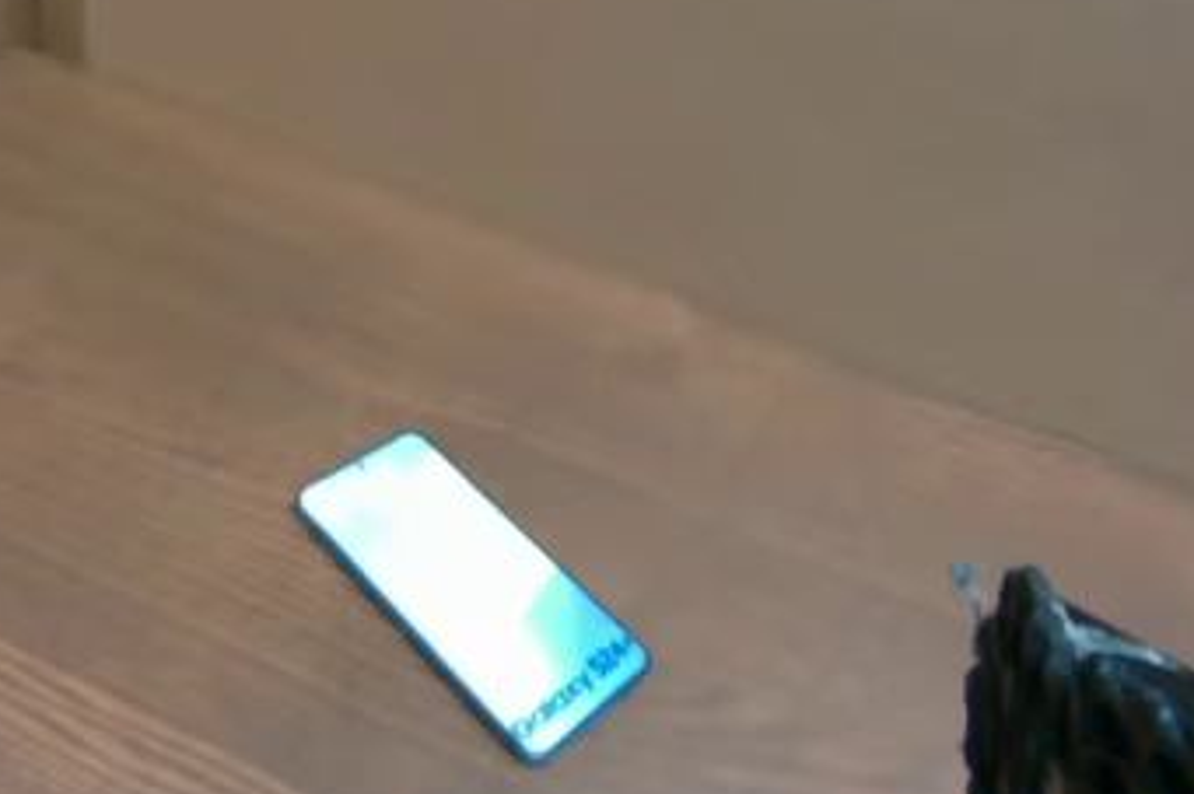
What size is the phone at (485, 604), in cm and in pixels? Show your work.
True size: about 15.8 cm
Edge pixels: (347, 466), (597, 716)
Size in pixels = sqrt((597 - 347)^2 + (716 - 466)^2) = 354 px
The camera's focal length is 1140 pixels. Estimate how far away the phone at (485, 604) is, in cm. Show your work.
Distance from the camera = focal length * true size / size in pixels = 1140 * 15.8 / 354 = 50.9 cm
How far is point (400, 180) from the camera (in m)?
0.75
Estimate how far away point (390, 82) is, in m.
0.71
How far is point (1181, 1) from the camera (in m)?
0.52
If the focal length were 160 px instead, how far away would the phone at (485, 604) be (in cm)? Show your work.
Distance from the camera = focal length * true size / size in pixels = 160 * 15.8 / 354 = 7.1 cm
